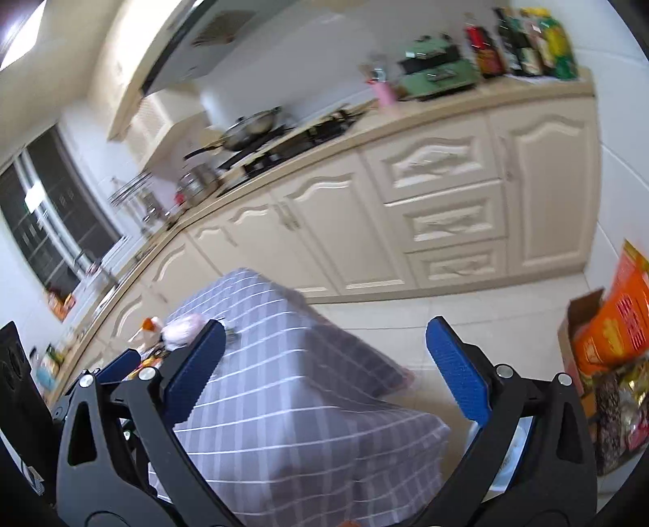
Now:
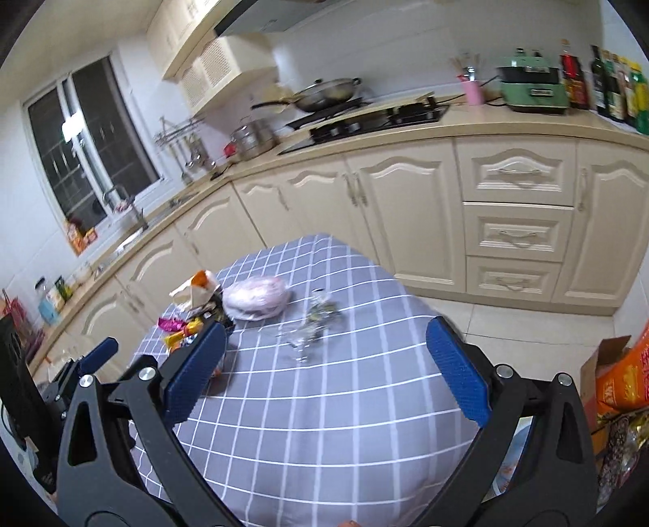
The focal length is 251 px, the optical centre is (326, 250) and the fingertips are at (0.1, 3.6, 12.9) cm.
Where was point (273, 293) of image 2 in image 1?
[192, 326]
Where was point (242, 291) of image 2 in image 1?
[172, 329]
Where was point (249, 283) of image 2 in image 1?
[178, 321]
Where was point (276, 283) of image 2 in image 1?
[194, 317]
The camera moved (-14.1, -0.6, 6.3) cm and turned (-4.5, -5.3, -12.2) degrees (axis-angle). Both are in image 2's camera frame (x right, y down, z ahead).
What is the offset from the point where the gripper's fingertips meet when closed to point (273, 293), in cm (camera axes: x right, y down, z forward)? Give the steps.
In image 1: (192, 326)
Lens distortion: too large to triangulate
Depth ~ 33.7 cm
Right of the camera ~ -7.2 cm
Down from the camera ~ 5.9 cm
From the fingertips = (right, down, depth) - fingertips = (-7.2, 5.9, 33.7) - (0.1, 3.6, 12.9) = (-7.3, 2.3, 20.8) cm
Would the fingertips close on that exact spot? no
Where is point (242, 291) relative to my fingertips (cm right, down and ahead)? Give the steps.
In image 1: (172, 329)
Lens distortion: too large to triangulate
Depth ~ 35.2 cm
Right of the camera ~ -12.4 cm
Down from the camera ~ 6.0 cm
From the fingertips = (right, down, depth) - fingertips = (-12.4, 6.0, 35.2) - (0.1, 3.6, 12.9) = (-12.5, 2.4, 22.3) cm
Would the fingertips close on that exact spot? no
